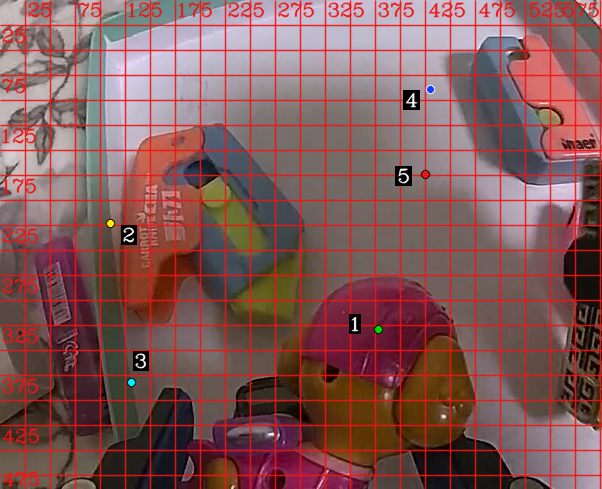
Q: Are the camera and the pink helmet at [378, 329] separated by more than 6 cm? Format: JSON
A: {"estimate": true}
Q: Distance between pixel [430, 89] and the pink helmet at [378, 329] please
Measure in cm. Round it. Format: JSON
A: {"estimate_cm": 15}
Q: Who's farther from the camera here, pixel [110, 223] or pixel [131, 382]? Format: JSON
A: {"estimate": "pixel [110, 223]"}
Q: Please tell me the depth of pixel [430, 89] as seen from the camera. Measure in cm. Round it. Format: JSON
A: {"estimate_cm": 20}
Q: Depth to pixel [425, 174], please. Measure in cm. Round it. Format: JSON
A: {"estimate_cm": 18}
